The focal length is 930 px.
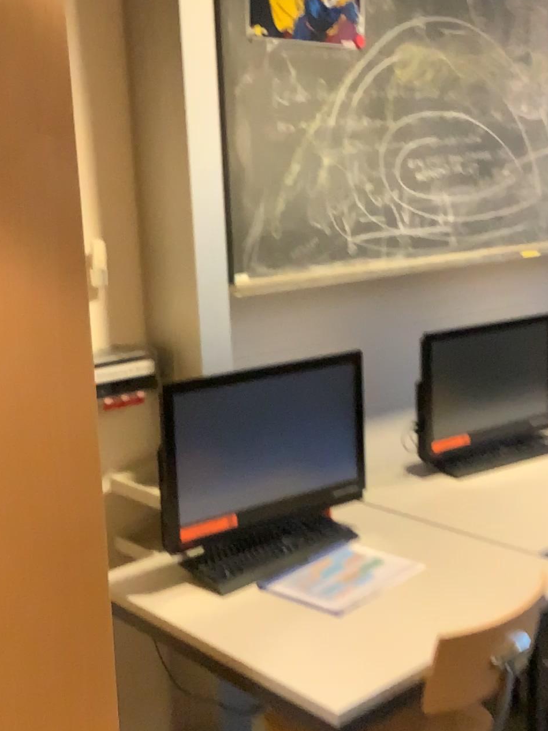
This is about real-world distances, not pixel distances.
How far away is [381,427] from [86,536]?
2.01 meters

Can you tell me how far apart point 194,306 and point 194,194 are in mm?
285

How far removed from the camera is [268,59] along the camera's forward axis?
2.40 metres

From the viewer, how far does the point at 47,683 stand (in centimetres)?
125

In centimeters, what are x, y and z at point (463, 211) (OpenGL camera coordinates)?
(62, 50, -301)

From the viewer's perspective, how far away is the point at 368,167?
8.82ft

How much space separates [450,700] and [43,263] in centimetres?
121

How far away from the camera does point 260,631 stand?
187 cm

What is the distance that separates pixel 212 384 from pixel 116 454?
52cm

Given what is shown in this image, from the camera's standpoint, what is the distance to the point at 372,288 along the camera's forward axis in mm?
3108

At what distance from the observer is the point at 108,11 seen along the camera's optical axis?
223 centimetres

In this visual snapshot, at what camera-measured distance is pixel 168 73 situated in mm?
2268

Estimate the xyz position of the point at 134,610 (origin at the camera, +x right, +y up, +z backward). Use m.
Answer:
(-0.30, -0.52, -2.02)

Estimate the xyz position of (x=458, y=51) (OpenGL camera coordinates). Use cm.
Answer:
(59, 99, -290)

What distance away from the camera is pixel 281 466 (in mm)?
2273

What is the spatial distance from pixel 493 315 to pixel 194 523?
1802 millimetres

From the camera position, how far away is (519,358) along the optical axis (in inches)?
117
